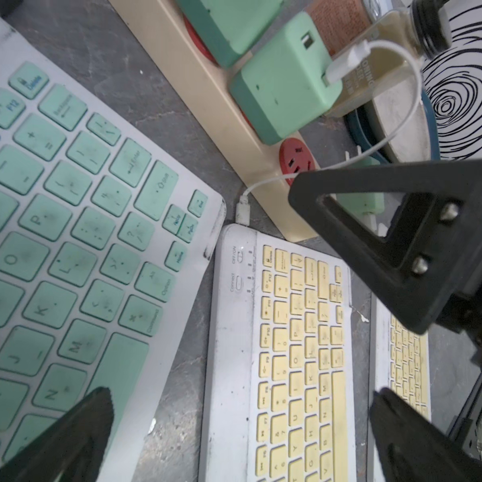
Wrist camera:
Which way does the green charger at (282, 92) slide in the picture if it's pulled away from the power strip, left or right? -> right
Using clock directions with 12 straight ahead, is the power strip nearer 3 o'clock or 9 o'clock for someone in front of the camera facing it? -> 3 o'clock
